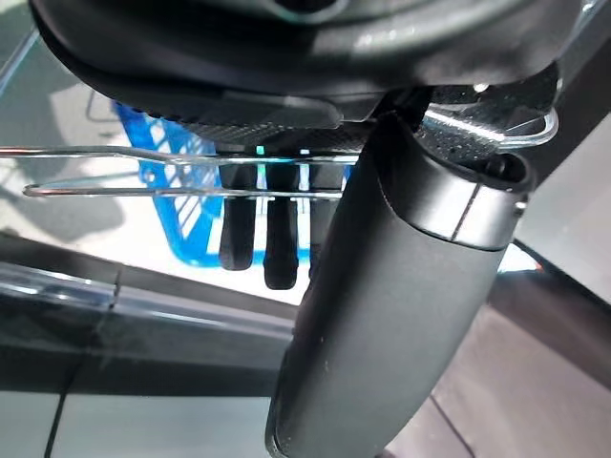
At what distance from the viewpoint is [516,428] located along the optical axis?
86.0 cm

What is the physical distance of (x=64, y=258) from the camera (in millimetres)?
628

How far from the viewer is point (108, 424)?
2.368ft

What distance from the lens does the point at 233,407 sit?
93.6 centimetres

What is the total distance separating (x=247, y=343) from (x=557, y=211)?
851 millimetres

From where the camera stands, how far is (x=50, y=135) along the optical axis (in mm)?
535

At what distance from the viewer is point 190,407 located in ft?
2.83

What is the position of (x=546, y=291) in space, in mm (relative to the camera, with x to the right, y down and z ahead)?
(690, 189, 909)

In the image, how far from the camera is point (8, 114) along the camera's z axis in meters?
0.50

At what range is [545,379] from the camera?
0.86 m

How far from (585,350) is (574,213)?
0.38m

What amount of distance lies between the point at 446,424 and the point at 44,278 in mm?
1199

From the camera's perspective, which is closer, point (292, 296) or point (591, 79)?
point (591, 79)

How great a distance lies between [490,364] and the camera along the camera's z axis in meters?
0.97

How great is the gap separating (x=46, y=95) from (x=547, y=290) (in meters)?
1.26

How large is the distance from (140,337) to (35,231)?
30.0cm

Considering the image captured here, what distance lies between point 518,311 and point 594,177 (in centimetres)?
45.0

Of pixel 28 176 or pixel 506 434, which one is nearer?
pixel 28 176

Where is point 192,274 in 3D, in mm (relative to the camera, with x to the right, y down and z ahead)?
(-312, 122, 802)

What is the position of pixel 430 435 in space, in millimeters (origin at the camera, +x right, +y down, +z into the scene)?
(402, 715, 1062)

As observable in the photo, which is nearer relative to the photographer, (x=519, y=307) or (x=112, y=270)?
(x=112, y=270)
